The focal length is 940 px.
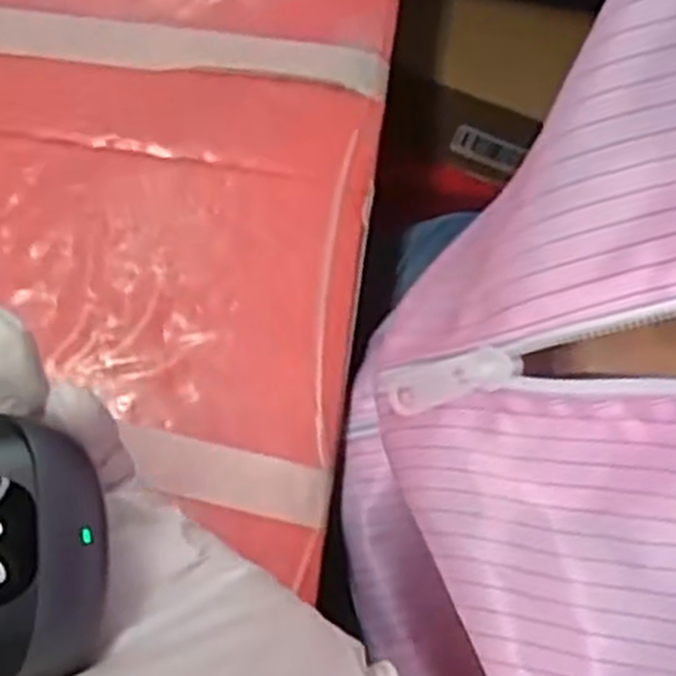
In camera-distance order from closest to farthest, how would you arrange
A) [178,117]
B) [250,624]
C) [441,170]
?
[250,624] < [178,117] < [441,170]

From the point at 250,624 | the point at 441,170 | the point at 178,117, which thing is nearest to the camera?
the point at 250,624

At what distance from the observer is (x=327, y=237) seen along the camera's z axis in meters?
0.342

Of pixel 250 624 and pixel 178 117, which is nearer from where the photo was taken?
pixel 250 624

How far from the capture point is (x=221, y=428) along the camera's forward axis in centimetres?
31.2

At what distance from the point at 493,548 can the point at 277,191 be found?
0.173m

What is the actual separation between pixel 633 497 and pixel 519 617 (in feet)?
0.115

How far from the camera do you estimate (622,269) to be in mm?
209

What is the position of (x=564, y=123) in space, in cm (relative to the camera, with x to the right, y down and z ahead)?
(4.7, -4.5, 21.0)

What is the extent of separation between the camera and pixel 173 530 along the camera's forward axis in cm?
22.6

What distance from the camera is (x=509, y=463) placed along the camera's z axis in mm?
221

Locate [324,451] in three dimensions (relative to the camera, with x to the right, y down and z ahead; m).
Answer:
(-0.005, 0.039, 0.316)

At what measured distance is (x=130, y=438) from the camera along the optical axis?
303 mm

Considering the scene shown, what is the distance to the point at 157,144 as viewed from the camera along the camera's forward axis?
341mm

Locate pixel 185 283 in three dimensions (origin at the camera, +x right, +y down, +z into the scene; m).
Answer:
(-0.053, -0.018, 0.325)

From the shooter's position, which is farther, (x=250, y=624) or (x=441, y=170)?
(x=441, y=170)

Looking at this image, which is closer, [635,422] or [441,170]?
[635,422]

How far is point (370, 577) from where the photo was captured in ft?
1.099

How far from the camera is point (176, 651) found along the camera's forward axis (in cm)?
18.6

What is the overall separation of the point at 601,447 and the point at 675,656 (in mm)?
45

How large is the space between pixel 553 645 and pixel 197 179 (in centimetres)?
20.7

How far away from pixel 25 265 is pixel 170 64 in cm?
9.5
